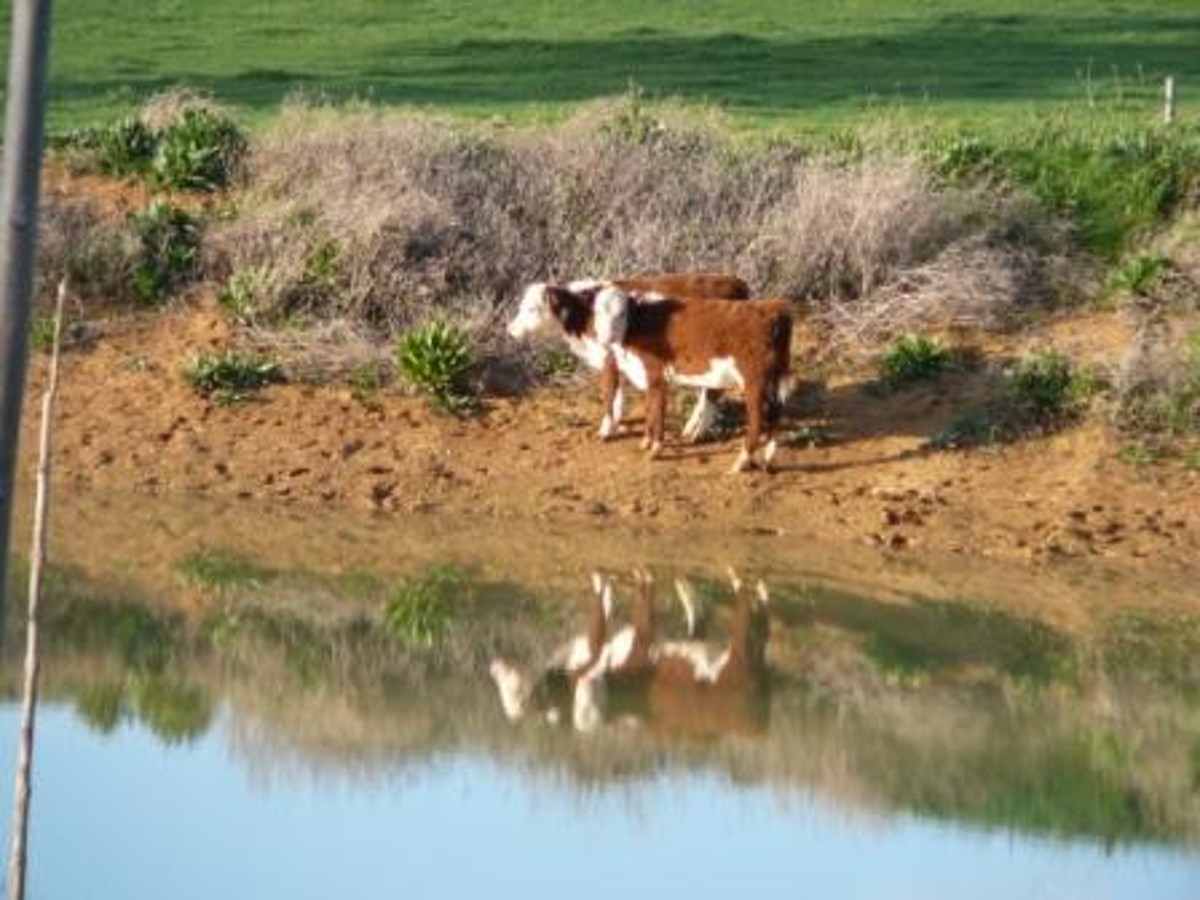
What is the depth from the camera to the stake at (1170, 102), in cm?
8800.0
